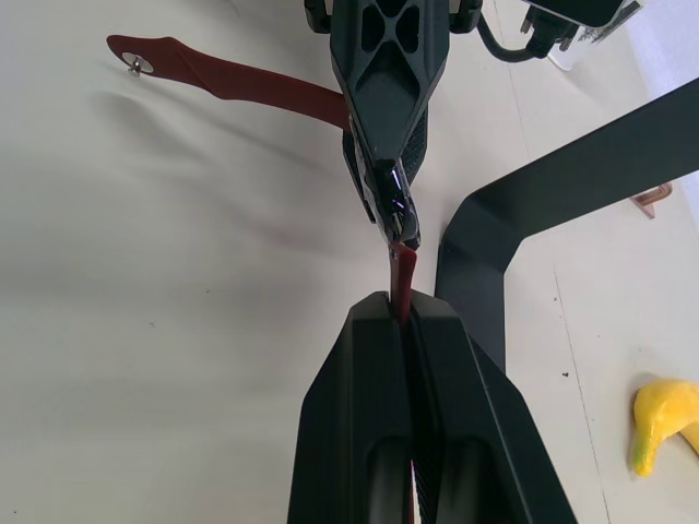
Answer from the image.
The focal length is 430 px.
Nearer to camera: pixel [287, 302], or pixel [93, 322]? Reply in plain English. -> From the camera's viewpoint, the closer of pixel [287, 302] and pixel [93, 322] is pixel [93, 322].
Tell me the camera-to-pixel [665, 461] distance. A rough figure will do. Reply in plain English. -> Pixel [665, 461] is at a depth of 30 centimetres.
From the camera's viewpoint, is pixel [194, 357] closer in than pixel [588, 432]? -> Yes
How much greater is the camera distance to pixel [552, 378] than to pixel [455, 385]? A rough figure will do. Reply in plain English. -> The additional distance from the camera to pixel [552, 378], beyond pixel [455, 385], is 19 centimetres.
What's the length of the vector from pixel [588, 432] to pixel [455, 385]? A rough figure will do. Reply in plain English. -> Pixel [588, 432] and pixel [455, 385] are 25 centimetres apart.
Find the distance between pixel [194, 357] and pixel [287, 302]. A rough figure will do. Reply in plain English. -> Straight-line distance, pixel [194, 357] to pixel [287, 302]: 4 centimetres.
